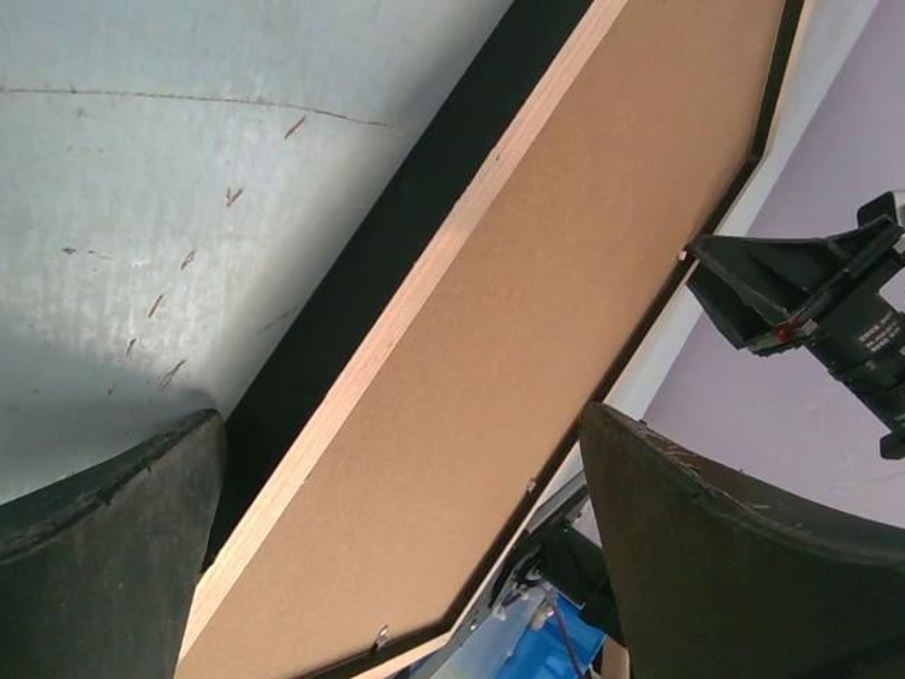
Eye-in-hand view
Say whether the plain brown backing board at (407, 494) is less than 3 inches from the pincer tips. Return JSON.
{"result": false}

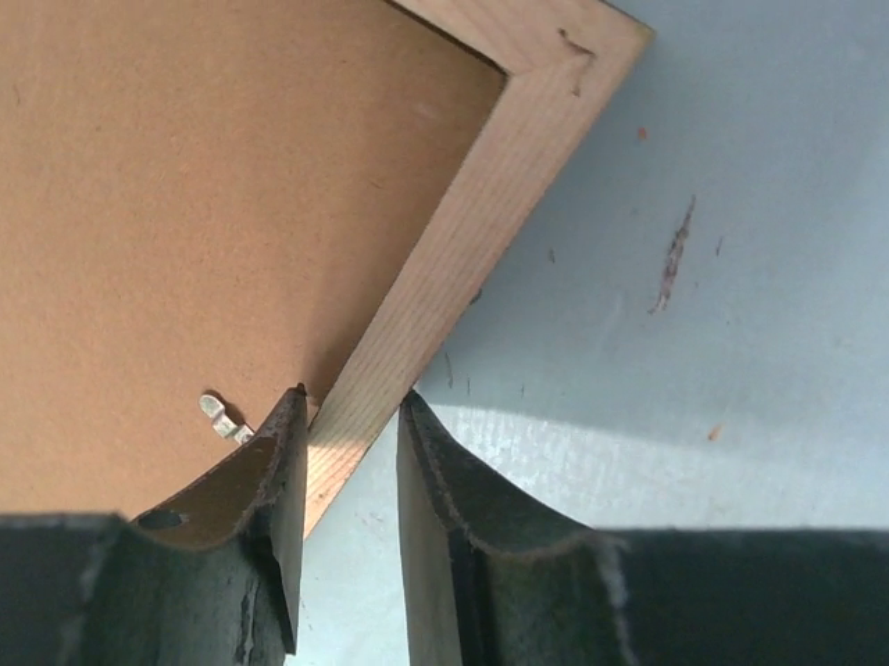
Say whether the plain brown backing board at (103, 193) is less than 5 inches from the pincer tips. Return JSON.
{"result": true}

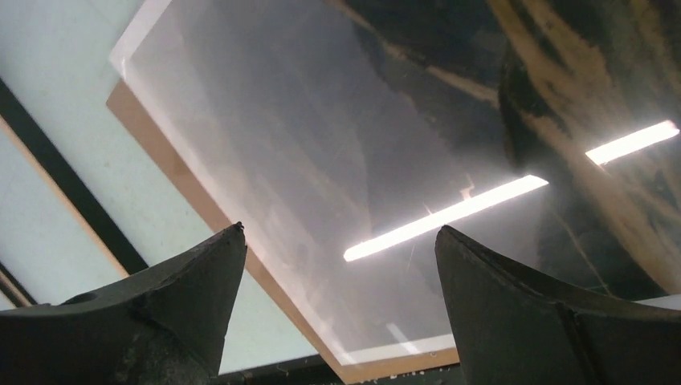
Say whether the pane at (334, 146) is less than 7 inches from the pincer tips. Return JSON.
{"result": true}

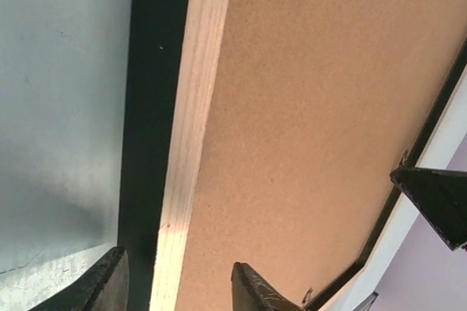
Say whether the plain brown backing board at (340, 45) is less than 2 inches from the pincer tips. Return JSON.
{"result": false}

